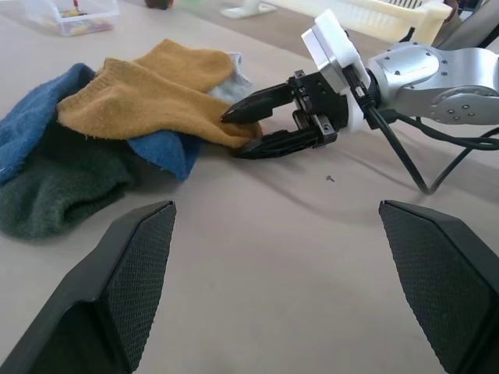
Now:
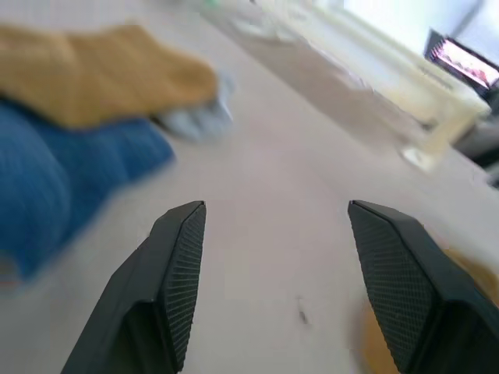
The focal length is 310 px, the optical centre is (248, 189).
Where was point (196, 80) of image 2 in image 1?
[218, 64]
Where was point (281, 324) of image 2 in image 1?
[317, 182]
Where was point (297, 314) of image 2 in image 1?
[326, 177]
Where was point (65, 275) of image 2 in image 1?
[197, 179]
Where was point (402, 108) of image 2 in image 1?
[376, 36]
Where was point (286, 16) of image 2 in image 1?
out of view
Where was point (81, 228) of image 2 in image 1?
[195, 157]
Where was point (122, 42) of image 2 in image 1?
[164, 54]
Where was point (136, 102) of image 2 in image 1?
[189, 88]
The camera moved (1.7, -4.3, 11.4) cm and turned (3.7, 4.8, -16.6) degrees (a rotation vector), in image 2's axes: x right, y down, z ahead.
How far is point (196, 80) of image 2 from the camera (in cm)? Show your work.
In image 1: (218, 64)
Lens distortion: small
Without the rotation = (218, 64) rotated by (-3.7, -4.8, 16.6) degrees = (227, 79)
Disparity in x = 227 - 196 = 31 px
Pixels from centre = 227 - 248 = -21 px
Depth = (focal length * move right - pixels from centre * move ahead) / disparity = (310 * 1.7 - (-21) * 11.4) / 31 = (527 - (-239.4)) / 31 = 766.4 / 31 = 24.7 cm
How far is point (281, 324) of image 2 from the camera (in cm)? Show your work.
In image 1: (317, 182)
Lens distortion: small
Without the rotation = (317, 182) rotated by (-3.7, -4.8, 16.6) degrees = (287, 218)
Disparity in y = 218 - 324 = -106 px
Pixels from centre = 218 - 189 = 29 px
Depth = (focal length * move down - pixels from centre * move ahead) / disparity = (310 * (-4.3) - 29 * 11.4) / (-106) = (-1333 - 330.6) / (-106) = -1663.6 / (-106) = 15.7 cm
